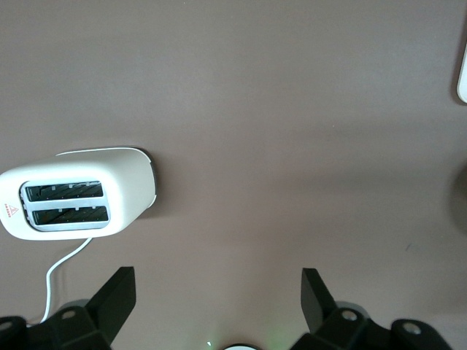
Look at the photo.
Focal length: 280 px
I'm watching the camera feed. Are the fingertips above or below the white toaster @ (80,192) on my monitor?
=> The fingertips appear below the white toaster @ (80,192) in the photo.
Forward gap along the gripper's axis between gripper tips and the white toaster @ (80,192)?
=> Close to 334 mm.
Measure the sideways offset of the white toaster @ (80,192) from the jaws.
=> Something like 265 mm left.
